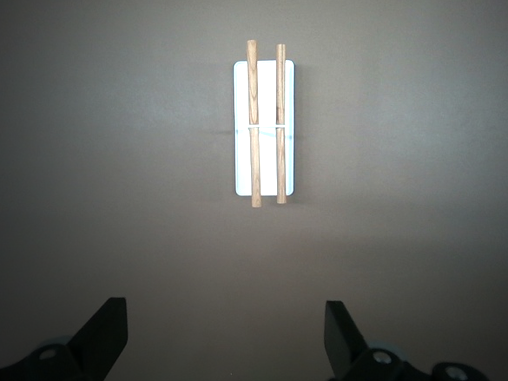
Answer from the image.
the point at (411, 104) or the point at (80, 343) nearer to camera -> the point at (80, 343)
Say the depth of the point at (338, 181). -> approx. 625mm
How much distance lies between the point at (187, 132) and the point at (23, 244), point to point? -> approx. 404mm
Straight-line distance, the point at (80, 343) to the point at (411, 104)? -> approx. 632mm
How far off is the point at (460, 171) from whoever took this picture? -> approx. 617mm
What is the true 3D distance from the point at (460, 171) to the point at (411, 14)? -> approx. 291mm
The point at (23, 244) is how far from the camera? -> approx. 658mm
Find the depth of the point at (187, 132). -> approx. 622mm
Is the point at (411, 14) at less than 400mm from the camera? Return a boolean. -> false
